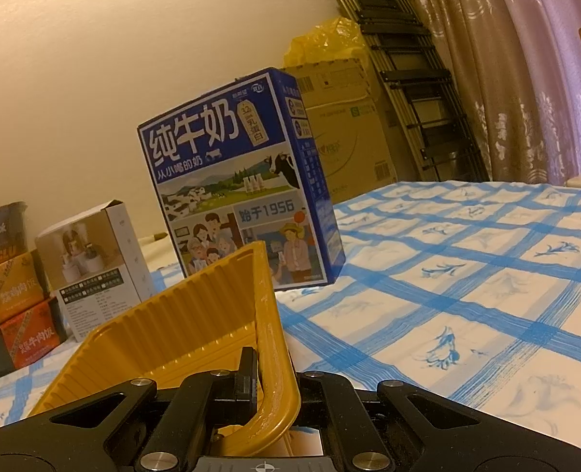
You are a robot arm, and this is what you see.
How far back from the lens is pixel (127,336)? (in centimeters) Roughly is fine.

32 cm

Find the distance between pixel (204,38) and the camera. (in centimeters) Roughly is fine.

129 cm

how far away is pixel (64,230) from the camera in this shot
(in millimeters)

460 mm

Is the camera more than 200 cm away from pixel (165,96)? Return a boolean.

false

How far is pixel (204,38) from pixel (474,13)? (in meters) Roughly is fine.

1.21 m

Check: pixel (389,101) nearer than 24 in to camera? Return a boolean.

false

